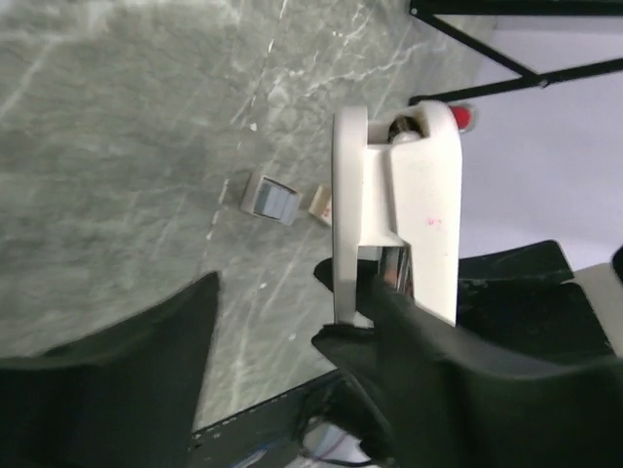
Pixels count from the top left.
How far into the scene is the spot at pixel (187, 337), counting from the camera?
About 0.110 meters
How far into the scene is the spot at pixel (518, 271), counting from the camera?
About 0.182 meters
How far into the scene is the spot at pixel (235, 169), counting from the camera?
About 0.272 meters
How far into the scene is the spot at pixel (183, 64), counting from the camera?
About 0.213 meters
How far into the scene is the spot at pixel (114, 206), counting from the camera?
About 0.204 meters
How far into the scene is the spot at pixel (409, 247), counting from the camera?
About 0.125 meters
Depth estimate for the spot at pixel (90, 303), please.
About 0.209 meters
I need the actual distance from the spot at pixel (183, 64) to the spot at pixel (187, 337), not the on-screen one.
About 0.166 meters
